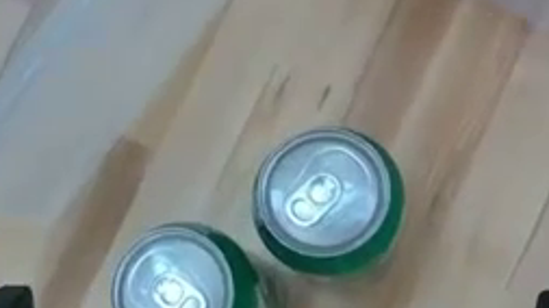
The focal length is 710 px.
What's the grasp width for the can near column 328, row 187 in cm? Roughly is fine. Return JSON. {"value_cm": 6}
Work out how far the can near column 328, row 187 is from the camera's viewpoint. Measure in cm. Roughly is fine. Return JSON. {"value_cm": 29}
